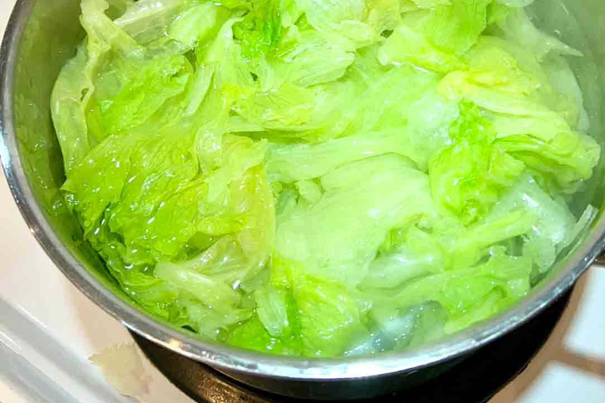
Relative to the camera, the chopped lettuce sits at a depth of 52 centimetres.
